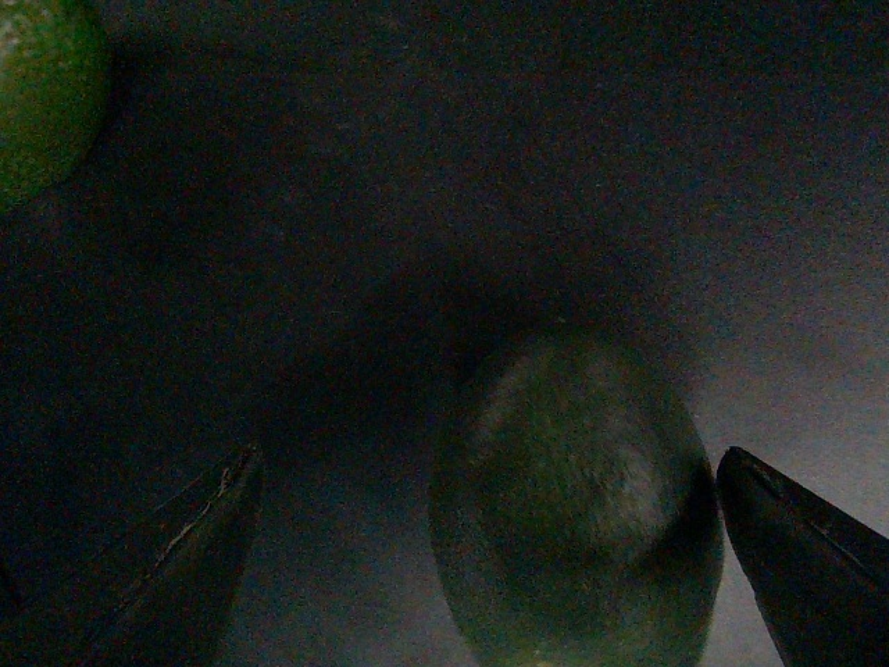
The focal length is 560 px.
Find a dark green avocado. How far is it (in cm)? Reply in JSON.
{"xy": [577, 502], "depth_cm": 8.6}
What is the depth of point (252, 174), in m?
0.172
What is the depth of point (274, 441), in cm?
17.1
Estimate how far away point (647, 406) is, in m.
0.096
